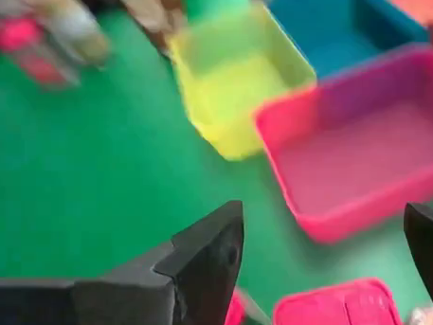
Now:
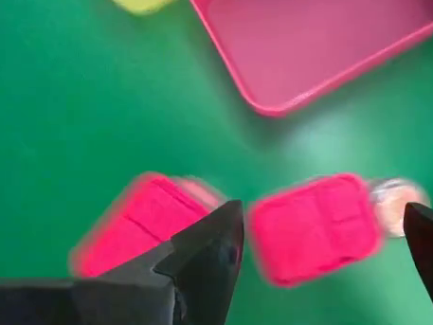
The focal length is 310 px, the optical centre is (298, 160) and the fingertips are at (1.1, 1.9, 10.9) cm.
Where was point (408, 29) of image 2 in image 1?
out of view
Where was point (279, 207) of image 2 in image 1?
[303, 300]
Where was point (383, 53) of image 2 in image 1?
[420, 176]
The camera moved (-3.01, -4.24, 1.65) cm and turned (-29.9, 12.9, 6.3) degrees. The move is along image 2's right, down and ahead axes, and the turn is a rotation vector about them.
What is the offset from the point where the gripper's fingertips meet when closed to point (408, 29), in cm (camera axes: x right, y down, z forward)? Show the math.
Same point in image 1: out of view, so can't triangulate
Estimated depth ~ 24.7 cm
Right of the camera = (x - centre x) * depth / focal length = (408 - 298) * 24.7 / 310 = 8.8 cm
Down from the camera = (y - centre y) * depth / focal length = (29 - 160) * 24.7 / 310 = -10.4 cm
From the fingertips = (right, down, depth) - fingertips = (8.8, -10.4, 24.7) - (1.1, 1.9, 10.9) = (7.7, -12.3, 13.8) cm
If I closed now, would that point be between the fingertips? no
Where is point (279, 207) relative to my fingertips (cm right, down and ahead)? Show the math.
Same point in image 1: (303, 300)
Lens distortion: small
Corrected for the turn = (303, 300) rotated by (29.9, -12.9, -6.3) degrees = (239, 133)
Parallax in y = 133 - 207 = -74 px
Pixels from centre = 133 - 160 = -27 px
Depth = (focal length * move down - pixels from centre * move ahead) / parallax = (310 * (-4.24) - (-27) * 1.65) / (-74) = (-1314.4 - (-44.55)) / (-74) = -1269.85 / (-74) = 17.2 cm
Right of the camera = (x - centre x) * depth / focal length = (279 - 298) * 17.2 / 310 = -1.1 cm
Down from the camera = (y - centre y) * depth / focal length = (207 - 160) * 17.2 / 310 = 2.6 cm
From the fingertips = (right, down, depth) - fingertips = (-1.1, 2.6, 17.2) - (1.1, 1.9, 10.9) = (-2.2, 0.7, 6.3) cm
If I closed now, would that point be between the fingertips? no
